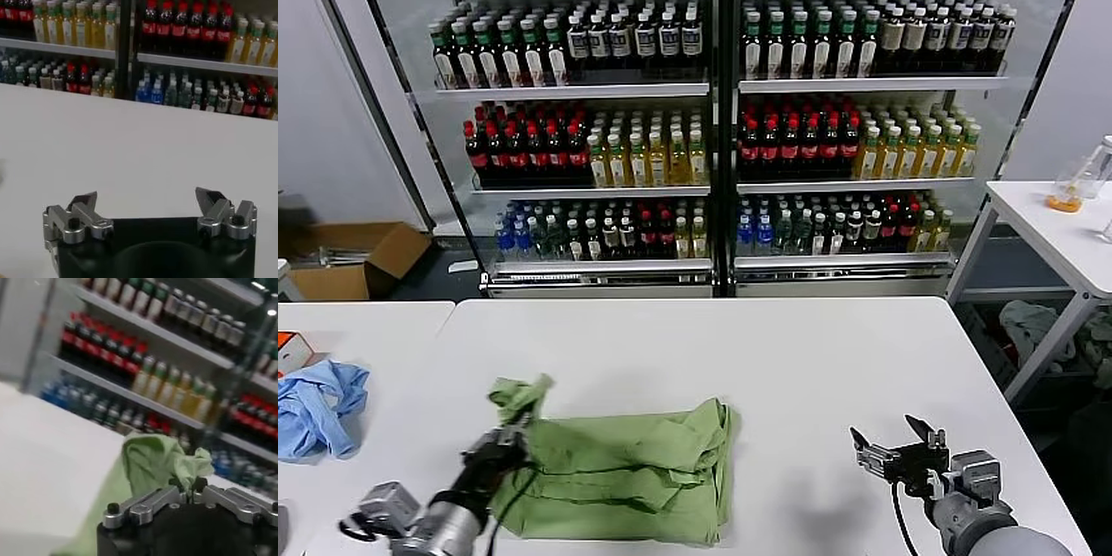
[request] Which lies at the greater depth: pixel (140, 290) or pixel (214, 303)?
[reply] Pixel (214, 303)
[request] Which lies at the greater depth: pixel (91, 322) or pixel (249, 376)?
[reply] Pixel (91, 322)
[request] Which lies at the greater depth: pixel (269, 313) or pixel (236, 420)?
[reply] Pixel (236, 420)
